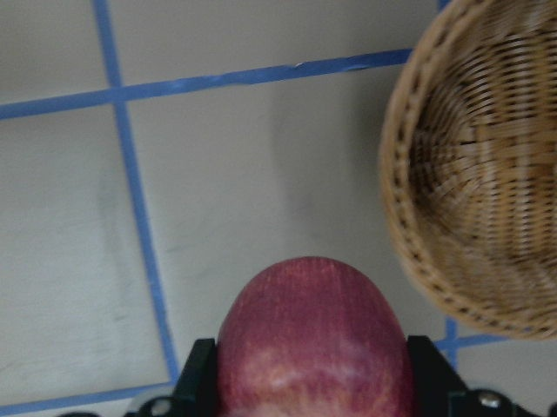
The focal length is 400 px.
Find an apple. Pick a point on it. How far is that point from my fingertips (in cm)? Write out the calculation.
Where the fingertips would meet: at (310, 354), depth ≈ 16.0 cm
Apple: at (312, 342), depth ≈ 13.7 cm
Forward = object depth - fingertip depth = 13.7 - 16.0 = -2.3 cm
Right of the fingertips ≈ -0.1 cm
Down from the fingertips ≈ -1.2 cm
Distance = √(forward² + right² + down²) = √((-2.3)² + (-0.1)² + (-1.2)²) = 2.6 cm
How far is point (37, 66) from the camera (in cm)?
27.6
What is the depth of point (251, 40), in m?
0.280
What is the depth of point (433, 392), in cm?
12.4
